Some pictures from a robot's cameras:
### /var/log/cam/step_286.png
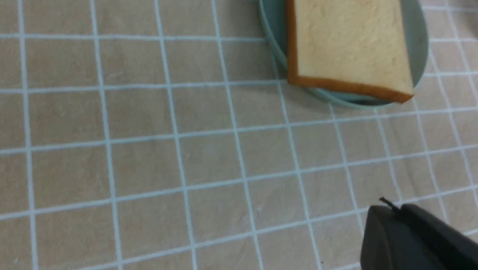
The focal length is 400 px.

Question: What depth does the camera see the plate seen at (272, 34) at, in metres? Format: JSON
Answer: {"estimate_m": 0.337}

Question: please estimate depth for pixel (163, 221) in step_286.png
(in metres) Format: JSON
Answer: {"estimate_m": 0.274}

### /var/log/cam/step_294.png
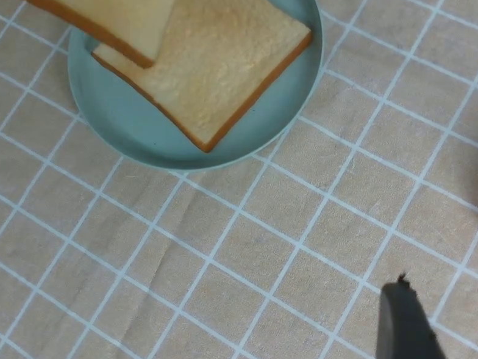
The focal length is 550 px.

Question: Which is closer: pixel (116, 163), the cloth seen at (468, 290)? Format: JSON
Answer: {"estimate": "cloth seen at (468, 290)"}

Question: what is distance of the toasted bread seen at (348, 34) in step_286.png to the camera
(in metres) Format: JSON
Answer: {"estimate_m": 0.344}

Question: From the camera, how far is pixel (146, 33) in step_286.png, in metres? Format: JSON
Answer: {"estimate_m": 0.306}

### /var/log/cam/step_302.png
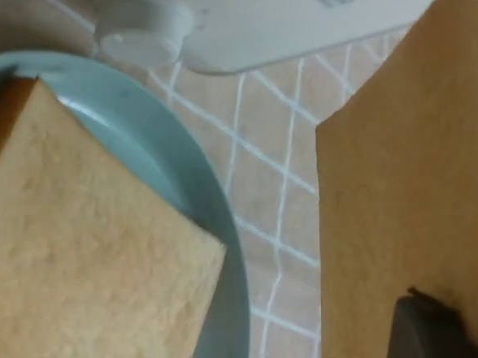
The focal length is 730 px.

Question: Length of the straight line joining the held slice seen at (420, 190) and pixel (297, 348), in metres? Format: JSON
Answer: {"estimate_m": 0.335}

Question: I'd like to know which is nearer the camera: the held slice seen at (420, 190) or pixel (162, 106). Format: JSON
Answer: {"estimate": "held slice seen at (420, 190)"}

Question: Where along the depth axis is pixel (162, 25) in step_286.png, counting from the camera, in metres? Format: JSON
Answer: {"estimate_m": 0.313}

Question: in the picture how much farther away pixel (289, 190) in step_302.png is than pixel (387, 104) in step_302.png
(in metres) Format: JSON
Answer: {"estimate_m": 0.310}

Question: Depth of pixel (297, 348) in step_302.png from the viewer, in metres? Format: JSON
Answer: {"estimate_m": 0.439}

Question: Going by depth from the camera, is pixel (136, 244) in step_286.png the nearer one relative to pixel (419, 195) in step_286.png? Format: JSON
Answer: {"estimate": true}

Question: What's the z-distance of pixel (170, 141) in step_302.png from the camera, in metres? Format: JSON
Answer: {"estimate_m": 0.313}

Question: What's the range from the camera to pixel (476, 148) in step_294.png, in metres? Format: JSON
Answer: {"estimate_m": 0.375}

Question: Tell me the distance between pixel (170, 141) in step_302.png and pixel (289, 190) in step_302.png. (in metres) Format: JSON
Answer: {"estimate_m": 0.148}

